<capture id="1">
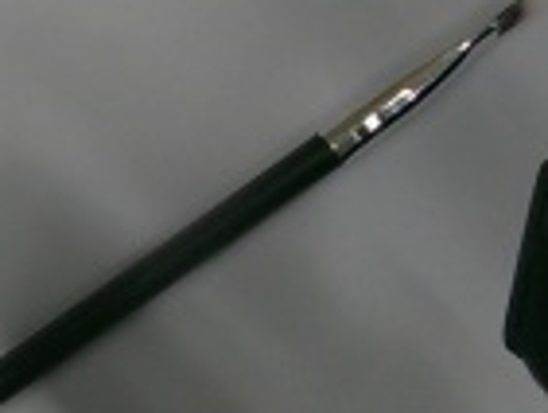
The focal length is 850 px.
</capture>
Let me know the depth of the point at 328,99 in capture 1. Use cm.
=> 13.0
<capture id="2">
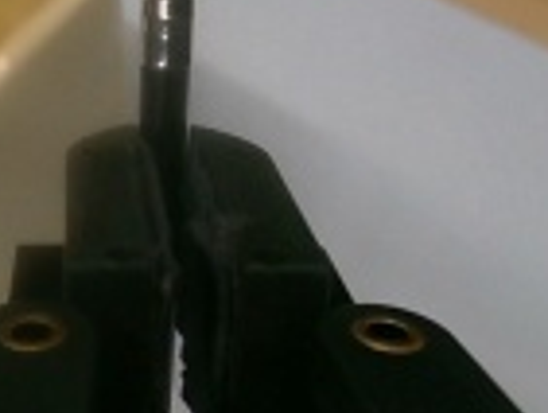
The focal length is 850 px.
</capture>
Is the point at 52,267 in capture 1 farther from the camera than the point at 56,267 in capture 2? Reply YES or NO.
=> YES
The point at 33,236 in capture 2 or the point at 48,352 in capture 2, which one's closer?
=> point at 48,352 in capture 2
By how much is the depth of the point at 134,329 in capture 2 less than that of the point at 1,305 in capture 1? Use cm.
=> 4.4
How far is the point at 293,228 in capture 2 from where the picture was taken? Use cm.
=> 8.5
